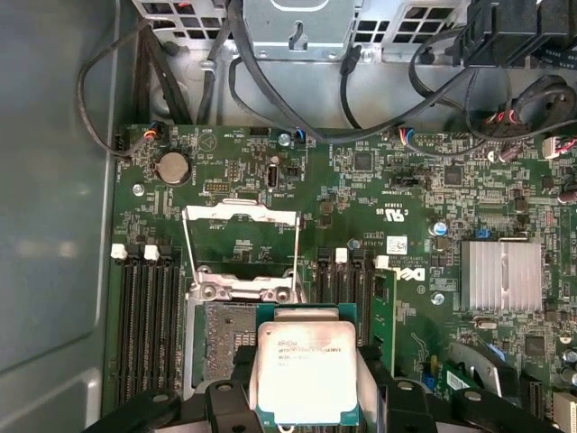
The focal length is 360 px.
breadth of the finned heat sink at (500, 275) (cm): 4.6
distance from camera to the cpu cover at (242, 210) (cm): 23.0
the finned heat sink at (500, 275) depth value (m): 0.213
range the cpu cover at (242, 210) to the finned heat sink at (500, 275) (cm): 16.3
